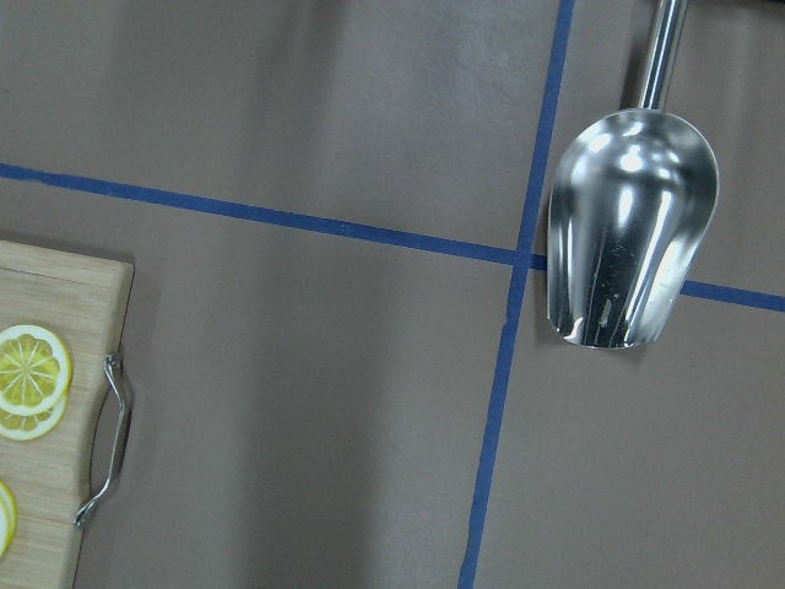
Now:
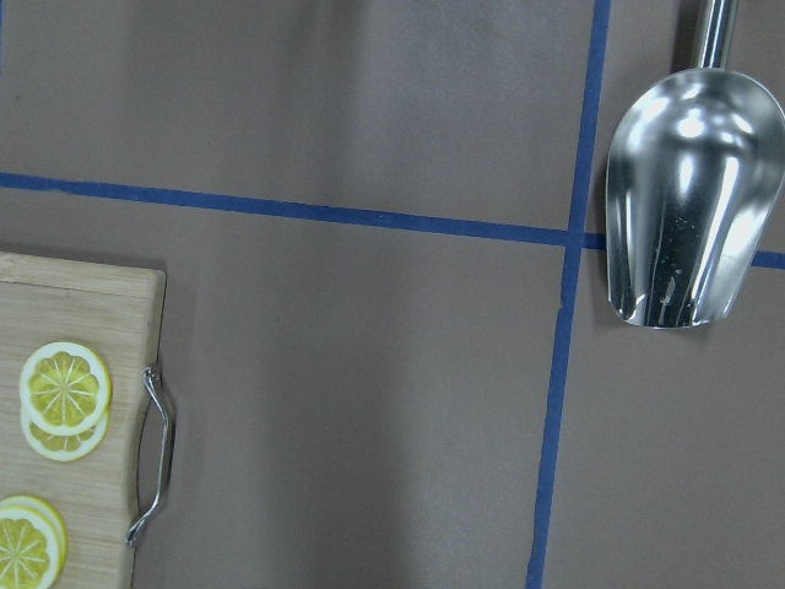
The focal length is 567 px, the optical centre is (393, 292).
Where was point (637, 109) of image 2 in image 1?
[582, 142]
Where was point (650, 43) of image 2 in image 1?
[602, 82]
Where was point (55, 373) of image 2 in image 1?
[19, 354]
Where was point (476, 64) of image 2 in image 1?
[441, 90]
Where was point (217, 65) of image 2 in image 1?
[198, 74]
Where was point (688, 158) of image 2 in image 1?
[628, 191]
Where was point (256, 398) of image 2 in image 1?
[212, 391]
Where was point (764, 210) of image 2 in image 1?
[694, 243]
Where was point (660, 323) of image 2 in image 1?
[595, 343]
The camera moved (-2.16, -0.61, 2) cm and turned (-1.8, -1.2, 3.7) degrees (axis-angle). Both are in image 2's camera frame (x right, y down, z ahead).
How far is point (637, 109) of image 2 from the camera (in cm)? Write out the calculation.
Match in image 1: (582, 142)
Lens distortion: small
With the camera's turn undone = (582, 142) rotated by (1.8, 1.2, -3.7) degrees = (586, 109)
Parallax in x = 586 - 637 = -51 px
Pixels from centre = 586 - 393 = 193 px
Depth = (focal length * move right - pixels from centre * move ahead) / parallax = (567 * (-2.16) - 193 * 2) / (-51) = (-1224.72 - 386) / (-51) = -1610.72 / (-51) = 31.6 cm
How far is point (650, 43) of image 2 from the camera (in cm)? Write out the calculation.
Match in image 1: (602, 82)
Lens distortion: small
With the camera's turn undone = (602, 82) rotated by (1.8, 1.2, -3.7) degrees = (603, 46)
Parallax in x = 603 - 650 = -47 px
Pixels from centre = 603 - 393 = 210 px
Depth = (focal length * move right - pixels from centre * move ahead) / parallax = (567 * (-2.16) - 210 * 2) / (-47) = (-1224.72 - 420) / (-47) = -1644.72 / (-47) = 35.0 cm
